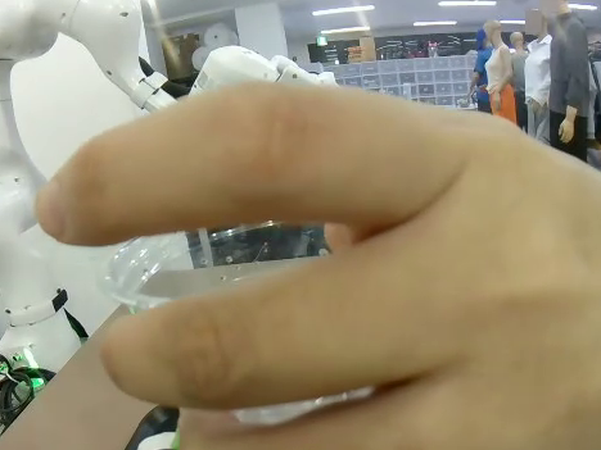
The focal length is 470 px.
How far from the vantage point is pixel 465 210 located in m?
0.073

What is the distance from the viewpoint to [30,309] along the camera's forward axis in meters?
0.734

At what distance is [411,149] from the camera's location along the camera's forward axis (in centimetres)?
7.2

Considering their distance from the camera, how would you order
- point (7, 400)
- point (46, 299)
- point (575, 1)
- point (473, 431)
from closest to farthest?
point (473, 431) < point (7, 400) < point (46, 299) < point (575, 1)

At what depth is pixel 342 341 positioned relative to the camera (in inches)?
2.77

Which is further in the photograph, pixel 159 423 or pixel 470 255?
pixel 159 423

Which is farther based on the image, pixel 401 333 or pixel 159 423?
pixel 159 423

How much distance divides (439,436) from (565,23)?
2.951 meters

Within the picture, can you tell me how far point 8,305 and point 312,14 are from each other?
206.60 inches

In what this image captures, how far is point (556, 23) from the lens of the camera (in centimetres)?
232.9

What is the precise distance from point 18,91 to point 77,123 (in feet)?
1.089

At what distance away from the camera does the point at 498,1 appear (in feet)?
16.470

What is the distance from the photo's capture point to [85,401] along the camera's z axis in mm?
512

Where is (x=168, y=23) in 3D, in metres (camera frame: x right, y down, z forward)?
(-1.553, -2.490, 5.221)

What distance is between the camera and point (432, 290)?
0.229 ft

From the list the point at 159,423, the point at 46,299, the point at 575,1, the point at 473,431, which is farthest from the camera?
the point at 575,1

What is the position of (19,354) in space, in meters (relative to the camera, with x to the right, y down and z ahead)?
(-0.512, 0.235, 0.728)

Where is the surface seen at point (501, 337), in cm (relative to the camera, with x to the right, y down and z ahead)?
(3.4, 1.8, 7.2)

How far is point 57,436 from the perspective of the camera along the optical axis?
0.445m

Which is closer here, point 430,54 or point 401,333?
point 401,333

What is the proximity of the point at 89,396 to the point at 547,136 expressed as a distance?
3.320m

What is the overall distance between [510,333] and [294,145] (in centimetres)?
4.7
